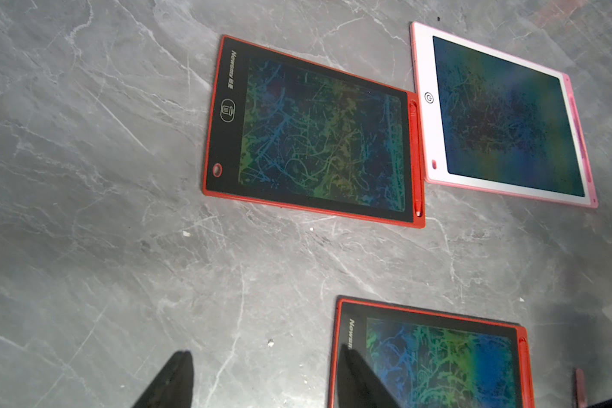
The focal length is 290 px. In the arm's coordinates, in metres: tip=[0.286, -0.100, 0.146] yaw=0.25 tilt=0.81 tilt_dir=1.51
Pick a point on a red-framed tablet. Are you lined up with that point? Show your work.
Red-framed tablet: pixel (315, 138)
Spot straight below the gripper: (220, 322)
Gap right in the picture ≈ 0.080 m
Gap up in the picture ≈ 0.151 m
Picture right, in the arm's axes = (cos(yaw), sin(yaw)) = (cos(0.25), sin(0.25)) = (0.969, 0.247)
Picture up, in the arm's axes = (-sin(yaw), cos(yaw)) = (-0.247, 0.969)
Move = gap right * picture right + gap up * picture up = 0.080 * (0.969, 0.247) + 0.151 * (-0.247, 0.969) = (0.040, 0.166) m
Target = tip + move = (0.286, -0.100) + (0.040, 0.166) = (0.326, 0.066) m
Distance to move = sqrt(0.040^2 + 0.166^2) = 0.171 m
Lined up (within 0.02 m)? 0.171 >= 0.02, so no
